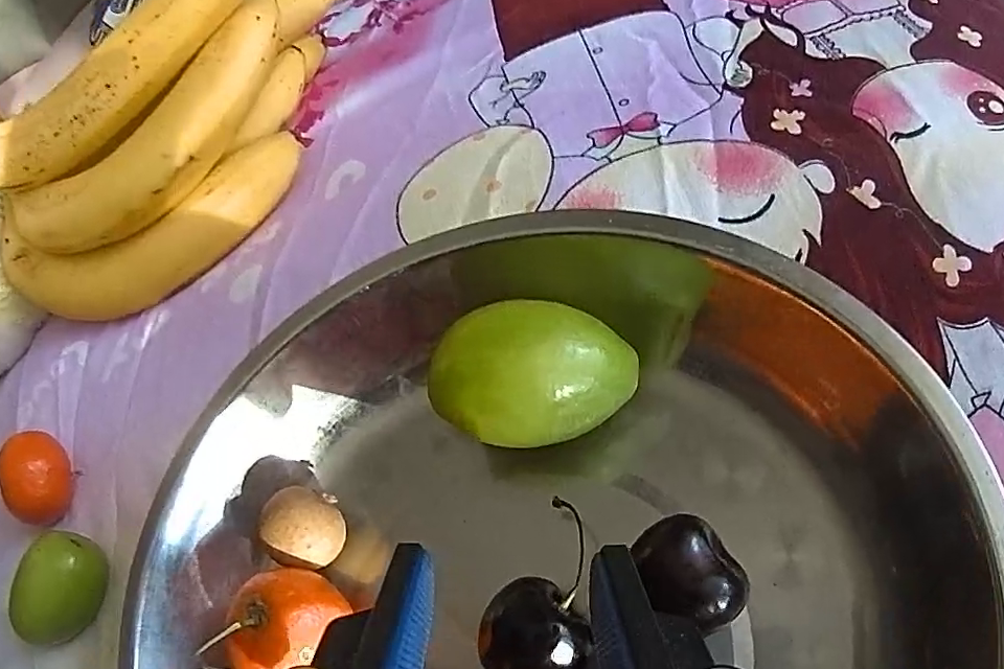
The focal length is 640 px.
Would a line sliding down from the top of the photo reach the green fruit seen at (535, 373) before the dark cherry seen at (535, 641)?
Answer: Yes
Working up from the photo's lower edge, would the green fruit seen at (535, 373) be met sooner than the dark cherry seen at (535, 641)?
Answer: No
